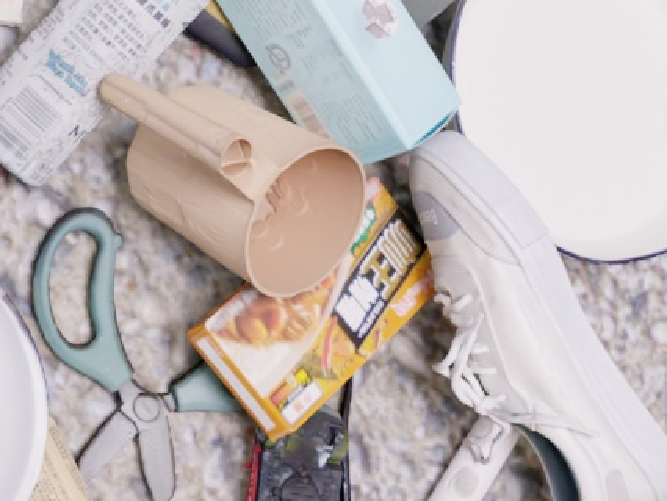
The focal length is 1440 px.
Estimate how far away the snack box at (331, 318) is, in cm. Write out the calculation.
Edges: (228, 391), (417, 234)
Physical size ≈ 13.6 cm
Apparent size = √((417 - 228)² + (391 - 234)²) = 246 px
Depth = focal length · physical size / apparent size = 1440 · 13.6 / 246 = 79.6 cm
